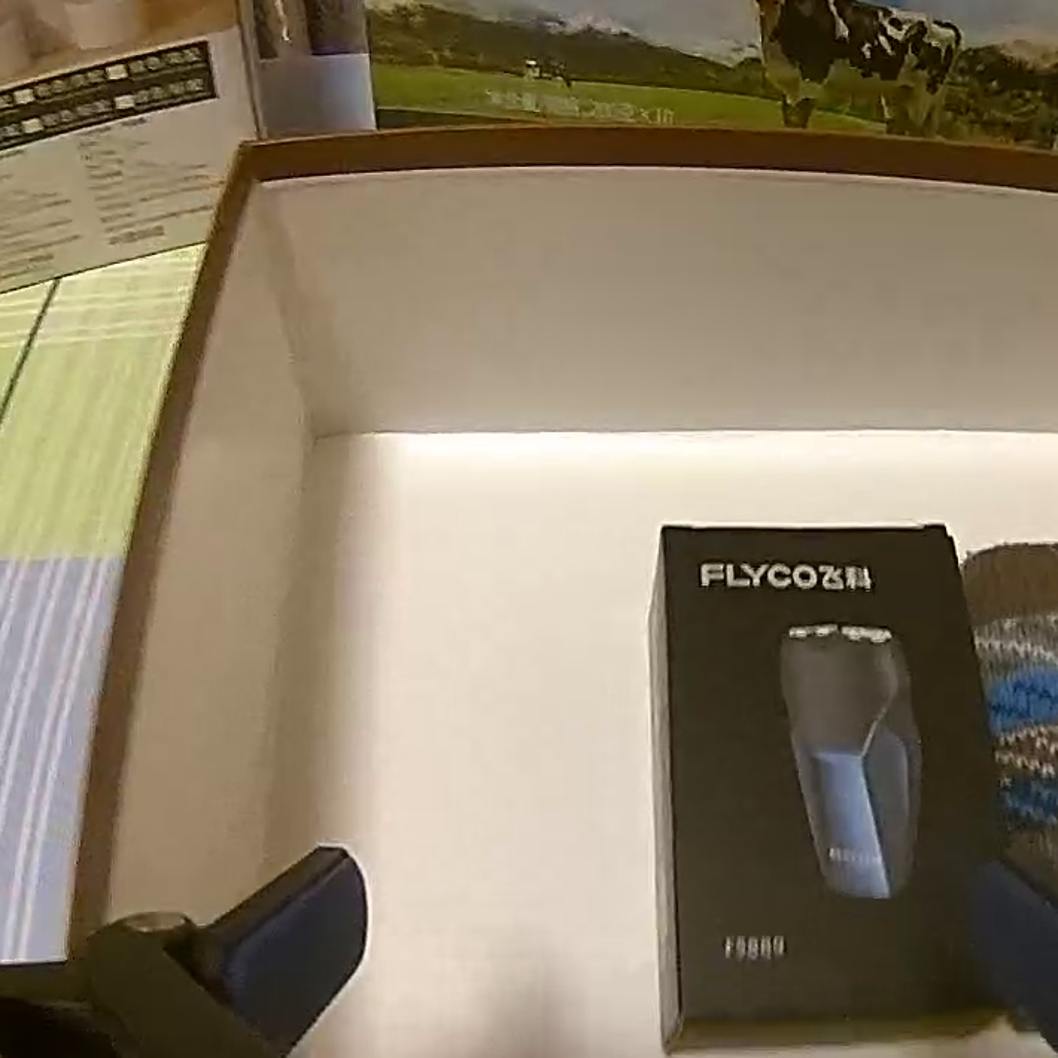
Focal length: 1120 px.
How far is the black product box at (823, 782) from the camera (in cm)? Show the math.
Actual size ≈ 8.0 cm
Edge pixels: (658, 787), (995, 778)
Size in pixels = √((995 − 658)² + (787 − 778)²) = 337 px
Depth = focal length × actual size / size in pixels = 1120 × 8.0 / 337 = 26.6 cm
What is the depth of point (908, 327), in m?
0.320
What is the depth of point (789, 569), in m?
0.278
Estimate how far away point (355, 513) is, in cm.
32.8
